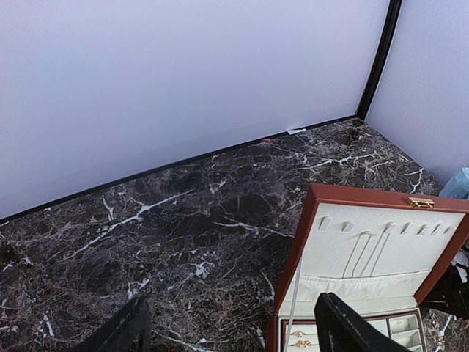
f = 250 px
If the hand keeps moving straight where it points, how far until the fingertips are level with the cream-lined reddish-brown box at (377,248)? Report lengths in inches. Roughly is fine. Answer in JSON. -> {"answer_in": 5}
